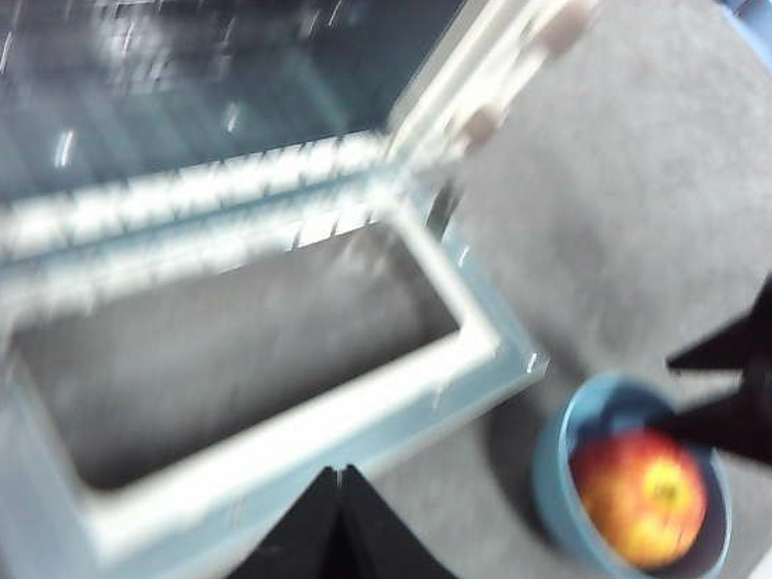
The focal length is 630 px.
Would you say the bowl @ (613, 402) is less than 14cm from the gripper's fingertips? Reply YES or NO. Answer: NO
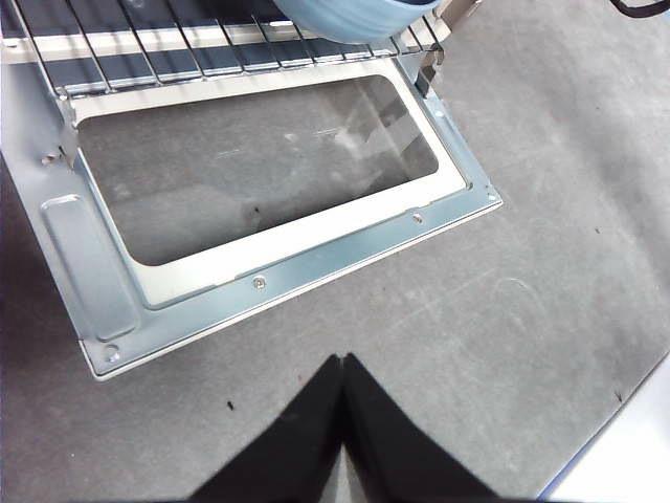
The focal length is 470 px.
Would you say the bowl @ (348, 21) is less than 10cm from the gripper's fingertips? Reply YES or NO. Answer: NO
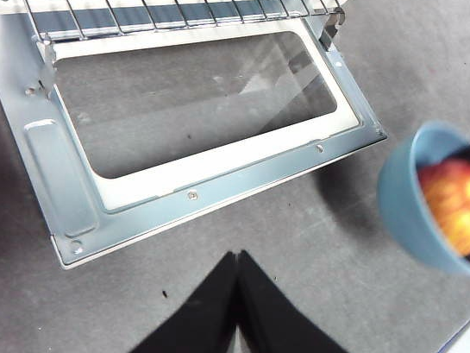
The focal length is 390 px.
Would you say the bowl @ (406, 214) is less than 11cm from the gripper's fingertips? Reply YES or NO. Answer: NO
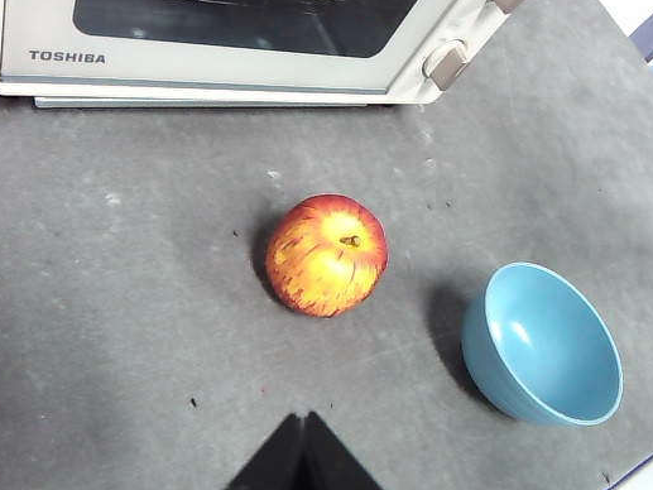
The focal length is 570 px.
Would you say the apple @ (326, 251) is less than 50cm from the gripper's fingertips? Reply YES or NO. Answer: YES
